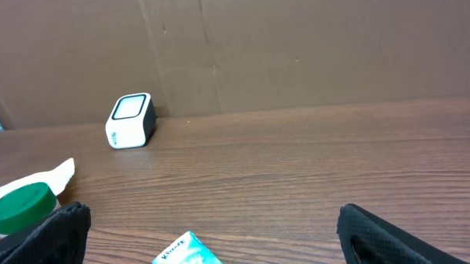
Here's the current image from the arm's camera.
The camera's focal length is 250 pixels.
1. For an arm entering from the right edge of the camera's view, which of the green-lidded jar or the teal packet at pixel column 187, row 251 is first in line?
the teal packet
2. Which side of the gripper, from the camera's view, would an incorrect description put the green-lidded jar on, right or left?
right
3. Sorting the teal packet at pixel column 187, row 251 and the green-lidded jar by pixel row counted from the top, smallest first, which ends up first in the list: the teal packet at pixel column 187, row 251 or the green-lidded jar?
the green-lidded jar
